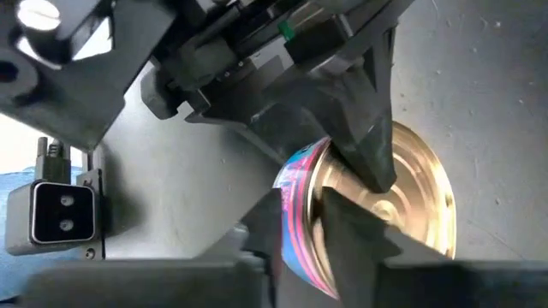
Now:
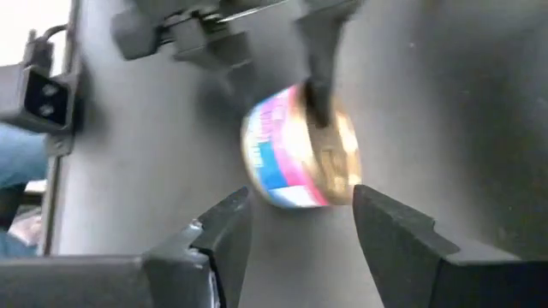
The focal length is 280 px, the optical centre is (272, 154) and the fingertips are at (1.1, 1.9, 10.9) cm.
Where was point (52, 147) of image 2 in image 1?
[85, 260]
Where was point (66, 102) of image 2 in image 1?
[91, 207]
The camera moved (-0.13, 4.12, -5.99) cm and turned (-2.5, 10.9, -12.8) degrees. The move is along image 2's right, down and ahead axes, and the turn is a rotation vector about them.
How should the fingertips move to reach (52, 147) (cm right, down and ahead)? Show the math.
Match in image 1: (85, 260)
Lens distortion: small
Without the rotation = (85, 260) rotated by (2.5, -10.9, 12.8) degrees = (-23, 206)
Disparity in x = -23 - 52 = -75 px
Pixels from centre = -23 - 272 = -295 px
Depth = (focal length * move right - pixels from centre * move ahead) / disparity = (280 * (-0.13) - (-295) * (-5.99)) / (-75) = (-36.4 - 1767.05) / (-75) = -1803.45 / (-75) = 24.0 cm
Right of the camera ≈ -19.1 cm
Down from the camera ≈ -0.6 cm
From the fingertips = (right, down, depth) - fingertips = (-19.1, -0.6, 24.0) - (1.1, 1.9, 10.9) = (-20.2, -2.5, 13.1) cm
If I closed now, would that point be between the fingertips? no
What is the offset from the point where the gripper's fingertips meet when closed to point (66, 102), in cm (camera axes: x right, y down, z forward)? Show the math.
Match in image 1: (91, 207)
Lens distortion: small
Without the rotation = (91, 207) rotated by (2.5, -10.9, 12.8) degrees = (-2, 148)
Disparity in x = -2 - 66 = -68 px
Pixels from centre = -2 - 272 = -274 px
Depth = (focal length * move right - pixels from centre * move ahead) / disparity = (280 * (-0.13) - (-274) * (-5.99)) / (-68) = (-36.4 - 1641.26) / (-68) = -1677.66 / (-68) = 24.7 cm
Right of the camera ≈ -18.4 cm
Down from the camera ≈ -4.7 cm
From the fingertips = (right, down, depth) - fingertips = (-18.4, -4.7, 24.7) - (1.1, 1.9, 10.9) = (-19.5, -6.6, 13.8) cm
If I closed now, would that point be between the fingertips? no
